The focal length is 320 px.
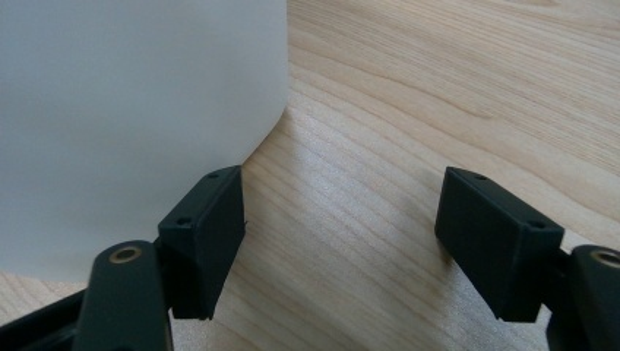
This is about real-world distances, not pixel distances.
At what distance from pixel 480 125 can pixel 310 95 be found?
0.071 m

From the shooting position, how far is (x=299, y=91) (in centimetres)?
13.9

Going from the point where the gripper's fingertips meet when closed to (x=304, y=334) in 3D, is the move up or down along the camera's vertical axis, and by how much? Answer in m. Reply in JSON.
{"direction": "down", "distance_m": 0.040}

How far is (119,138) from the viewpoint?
7.1 cm

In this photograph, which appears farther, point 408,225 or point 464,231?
point 408,225

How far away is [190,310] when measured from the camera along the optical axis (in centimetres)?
6.7

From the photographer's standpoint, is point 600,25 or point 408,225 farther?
point 600,25

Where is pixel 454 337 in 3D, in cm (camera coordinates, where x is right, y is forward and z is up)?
(4.2, 9.1, -4.7)

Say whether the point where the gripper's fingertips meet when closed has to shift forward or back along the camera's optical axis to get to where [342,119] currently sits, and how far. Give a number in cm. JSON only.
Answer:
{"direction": "forward", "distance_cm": 1.8}

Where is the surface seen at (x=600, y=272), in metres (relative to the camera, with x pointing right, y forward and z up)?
(0.054, 0.059, -0.018)

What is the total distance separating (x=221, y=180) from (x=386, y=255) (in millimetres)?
58

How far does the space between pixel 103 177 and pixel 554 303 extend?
4.03 inches

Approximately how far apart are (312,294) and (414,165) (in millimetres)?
60

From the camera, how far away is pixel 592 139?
124 millimetres

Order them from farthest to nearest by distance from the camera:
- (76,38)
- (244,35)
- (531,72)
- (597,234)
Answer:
(531,72) > (597,234) > (244,35) > (76,38)

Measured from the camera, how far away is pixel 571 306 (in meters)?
0.062

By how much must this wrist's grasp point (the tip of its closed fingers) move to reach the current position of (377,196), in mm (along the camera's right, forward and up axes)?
(16, 1, -1)

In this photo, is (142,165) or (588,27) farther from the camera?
(588,27)

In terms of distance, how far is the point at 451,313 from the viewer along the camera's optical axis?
0.094 metres

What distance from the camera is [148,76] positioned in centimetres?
6.9

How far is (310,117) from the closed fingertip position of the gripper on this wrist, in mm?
37

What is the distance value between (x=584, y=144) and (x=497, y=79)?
0.042 metres

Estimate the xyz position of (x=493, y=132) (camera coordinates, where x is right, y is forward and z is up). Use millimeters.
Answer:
(74, 126, 17)

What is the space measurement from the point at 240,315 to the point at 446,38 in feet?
0.497

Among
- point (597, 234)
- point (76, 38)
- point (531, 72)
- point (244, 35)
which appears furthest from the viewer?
point (531, 72)

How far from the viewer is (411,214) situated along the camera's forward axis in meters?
0.110

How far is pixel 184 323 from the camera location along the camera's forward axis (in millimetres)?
94
